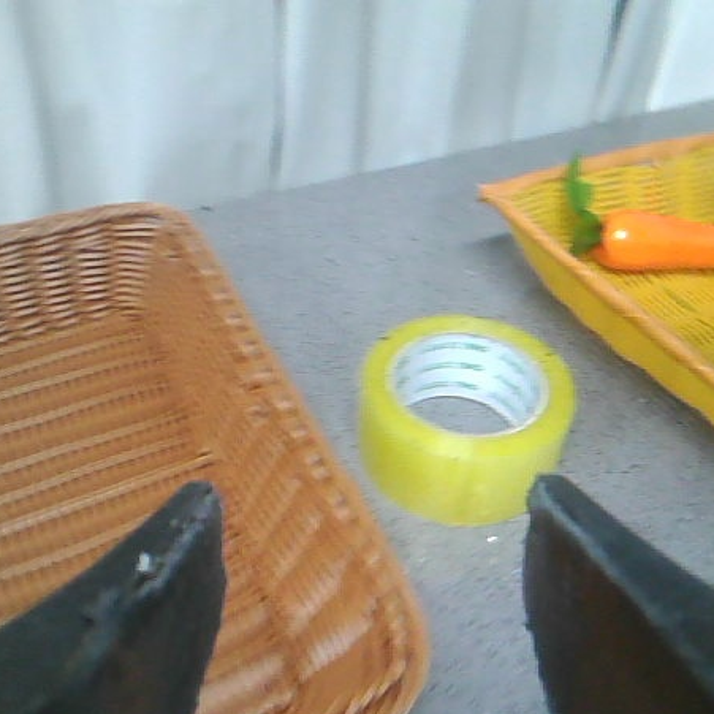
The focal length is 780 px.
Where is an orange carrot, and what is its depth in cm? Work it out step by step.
Position in the image: (641, 241)
Edges: (691, 220), (691, 268)
Span in pixels = 268 - 220 = 48 px
Real span: about 3.2 cm
Depth = focal length * real span / span in pixels = 780 * 3.2 / 48 = 52.0 cm
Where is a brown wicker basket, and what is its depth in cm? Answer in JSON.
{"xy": [72, 364], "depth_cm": 43.9}
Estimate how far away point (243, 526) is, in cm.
36.2
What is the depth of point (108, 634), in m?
0.07
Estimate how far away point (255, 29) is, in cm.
52.9
